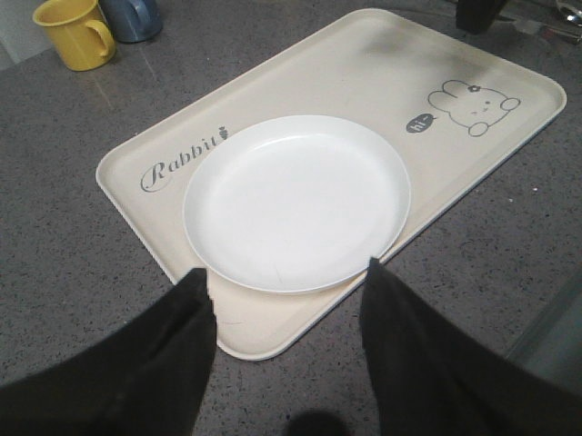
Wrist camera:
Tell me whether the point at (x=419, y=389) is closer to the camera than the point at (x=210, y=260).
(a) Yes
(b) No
(a) Yes
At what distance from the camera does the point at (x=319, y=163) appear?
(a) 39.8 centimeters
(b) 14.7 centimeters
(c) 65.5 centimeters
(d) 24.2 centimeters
(a) 39.8 centimeters
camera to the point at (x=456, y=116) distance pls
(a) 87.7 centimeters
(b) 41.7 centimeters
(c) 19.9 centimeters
(b) 41.7 centimeters
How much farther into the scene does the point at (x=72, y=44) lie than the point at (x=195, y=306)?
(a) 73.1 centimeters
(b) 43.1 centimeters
(b) 43.1 centimeters
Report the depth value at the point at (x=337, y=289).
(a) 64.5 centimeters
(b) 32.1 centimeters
(b) 32.1 centimeters
